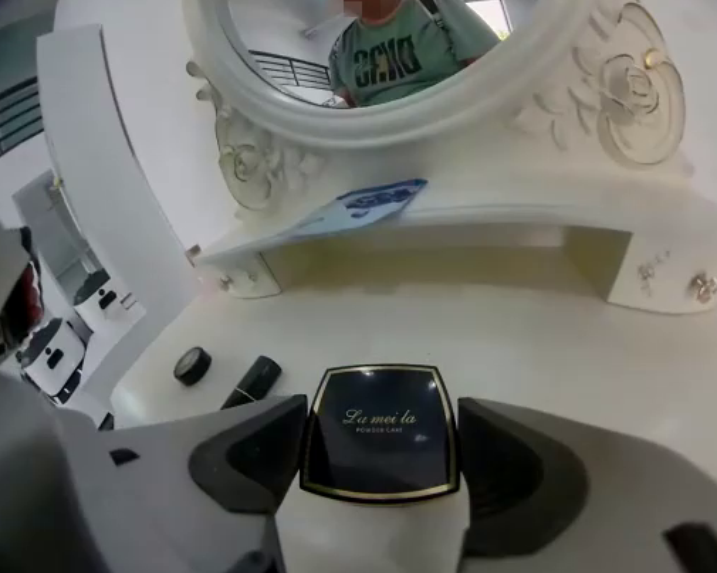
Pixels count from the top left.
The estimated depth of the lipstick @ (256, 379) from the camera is 17.3 centimetres.
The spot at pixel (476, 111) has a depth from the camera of 15.7 centimetres.
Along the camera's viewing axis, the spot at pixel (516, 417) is 6.5 centimetres out.
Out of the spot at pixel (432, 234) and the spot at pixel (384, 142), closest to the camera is the spot at pixel (384, 142).
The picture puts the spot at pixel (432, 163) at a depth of 22.1 centimetres.
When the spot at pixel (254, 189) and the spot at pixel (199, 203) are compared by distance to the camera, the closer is the spot at pixel (254, 189).
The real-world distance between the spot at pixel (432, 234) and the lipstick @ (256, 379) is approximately 25.7 centimetres.
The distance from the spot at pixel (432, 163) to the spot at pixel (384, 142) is 6.0 centimetres.
